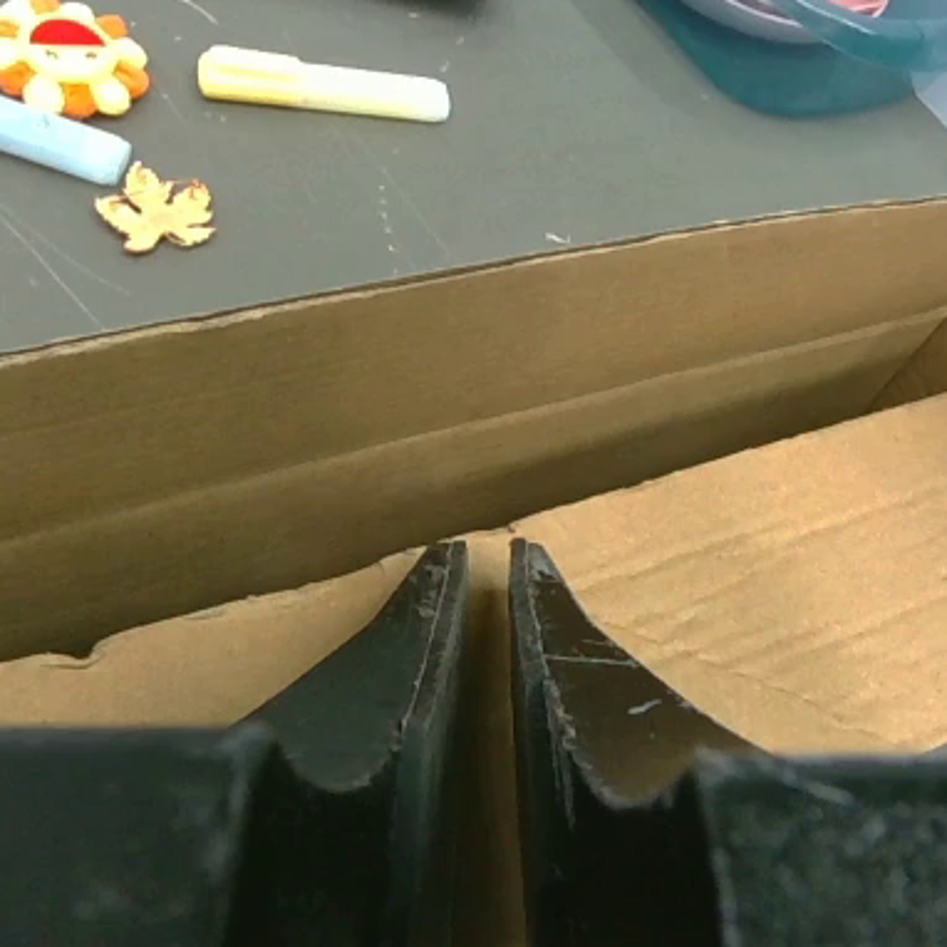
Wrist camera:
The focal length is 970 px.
Suppose another picture is butted against this photo's left edge. Is the box at x=854, y=541 nearer that shared border than the opposite edge? no
When adding a border on one side to centre the box at x=854, y=541, which side is left without a border, left or right? left
